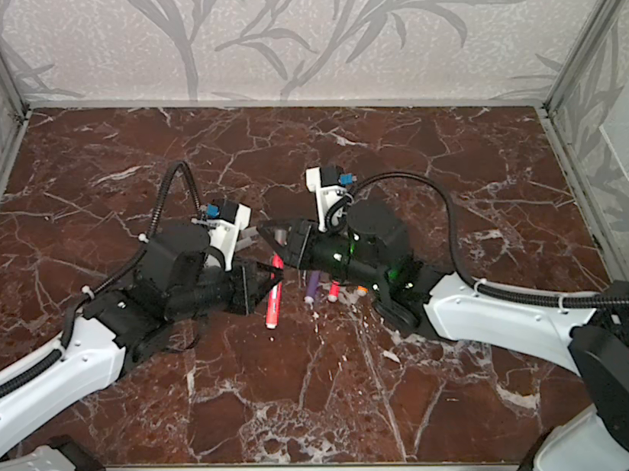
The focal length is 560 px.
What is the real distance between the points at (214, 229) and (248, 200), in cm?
35.1
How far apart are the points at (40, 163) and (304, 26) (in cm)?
60.5
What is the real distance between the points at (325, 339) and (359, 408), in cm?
11.4
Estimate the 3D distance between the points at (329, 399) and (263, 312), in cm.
17.0
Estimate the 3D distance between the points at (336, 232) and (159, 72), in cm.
63.0
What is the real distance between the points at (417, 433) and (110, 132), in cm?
80.3
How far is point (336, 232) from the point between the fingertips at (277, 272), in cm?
10.9
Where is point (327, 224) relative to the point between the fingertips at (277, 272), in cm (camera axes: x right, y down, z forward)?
6.5, -7.4, -4.9
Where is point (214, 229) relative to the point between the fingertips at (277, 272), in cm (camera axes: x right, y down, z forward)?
-8.4, -7.0, -6.5
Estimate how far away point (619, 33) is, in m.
1.070
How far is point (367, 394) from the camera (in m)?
0.852
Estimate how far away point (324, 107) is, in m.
1.242
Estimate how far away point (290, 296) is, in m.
0.949
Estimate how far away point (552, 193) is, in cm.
109.7
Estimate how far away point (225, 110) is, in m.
1.236
